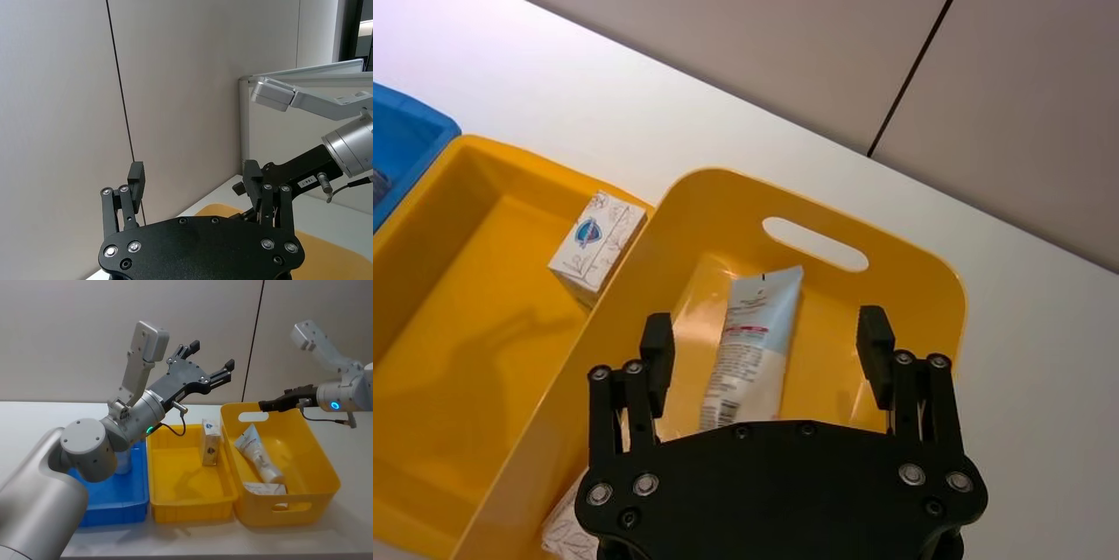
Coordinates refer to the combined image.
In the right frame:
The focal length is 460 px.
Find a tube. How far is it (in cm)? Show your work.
Pixel: (752, 351)
Endpoints: (719, 342), (787, 356)
Span in pixels = sqrt((787 - 719)**2 + (356 - 342)**2) = 69 px
Real span ~ 5.2 cm
Depth = focal length * real span / span in pixels = 460 * 5.2 / 69 = 34.7 cm
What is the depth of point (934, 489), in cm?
10.3
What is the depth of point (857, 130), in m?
0.420
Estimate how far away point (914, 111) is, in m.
0.371
